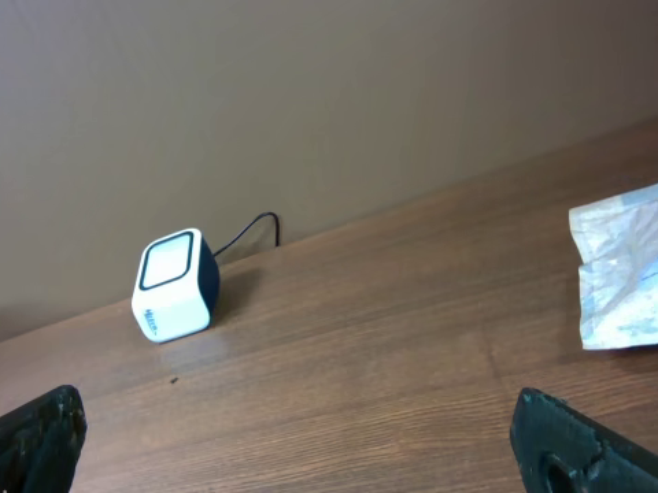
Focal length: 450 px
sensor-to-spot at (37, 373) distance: 573mm.
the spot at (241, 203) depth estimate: 629mm.
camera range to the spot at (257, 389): 397mm.
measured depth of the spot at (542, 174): 559mm.
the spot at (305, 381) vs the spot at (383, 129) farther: The spot at (383, 129).
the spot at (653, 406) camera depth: 267mm.
